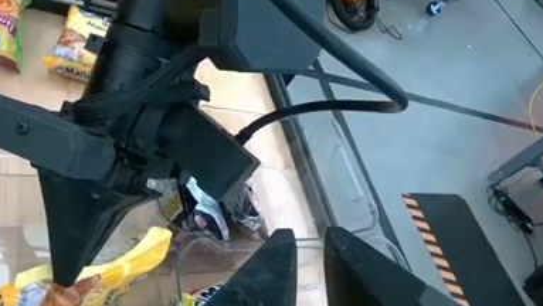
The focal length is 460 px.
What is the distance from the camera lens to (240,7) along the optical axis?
0.630ft

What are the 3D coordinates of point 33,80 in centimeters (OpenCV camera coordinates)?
(-26.9, -8.2, 51.0)

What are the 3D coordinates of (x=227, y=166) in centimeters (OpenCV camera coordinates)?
(-2.5, 0.8, 25.9)

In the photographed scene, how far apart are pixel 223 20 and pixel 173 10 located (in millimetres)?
58

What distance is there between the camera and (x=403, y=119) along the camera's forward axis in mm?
2671

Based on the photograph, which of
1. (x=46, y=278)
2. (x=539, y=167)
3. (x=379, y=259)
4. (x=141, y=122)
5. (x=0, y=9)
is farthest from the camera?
(x=539, y=167)

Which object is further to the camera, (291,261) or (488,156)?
(488,156)

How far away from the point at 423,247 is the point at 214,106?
1.67 metres

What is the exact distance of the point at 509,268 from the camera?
2.27 m

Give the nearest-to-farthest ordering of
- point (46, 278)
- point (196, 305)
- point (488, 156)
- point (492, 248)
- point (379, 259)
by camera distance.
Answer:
point (379, 259)
point (46, 278)
point (196, 305)
point (492, 248)
point (488, 156)

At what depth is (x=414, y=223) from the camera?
2.12m

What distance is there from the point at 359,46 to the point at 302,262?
261.1 centimetres

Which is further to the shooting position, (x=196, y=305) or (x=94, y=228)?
(x=196, y=305)

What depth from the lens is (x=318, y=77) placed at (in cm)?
249.5

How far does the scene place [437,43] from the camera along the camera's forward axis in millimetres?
3663

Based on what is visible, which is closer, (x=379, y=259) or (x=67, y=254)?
(x=379, y=259)

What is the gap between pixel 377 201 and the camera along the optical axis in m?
2.06

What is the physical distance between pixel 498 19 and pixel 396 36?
225.9cm

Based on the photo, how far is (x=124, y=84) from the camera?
250 millimetres

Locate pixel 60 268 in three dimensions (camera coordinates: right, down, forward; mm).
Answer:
(-124, 68, 263)

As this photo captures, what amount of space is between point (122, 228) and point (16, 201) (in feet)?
0.33

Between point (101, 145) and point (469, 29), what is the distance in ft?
15.23

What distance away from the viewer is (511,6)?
17.707 ft
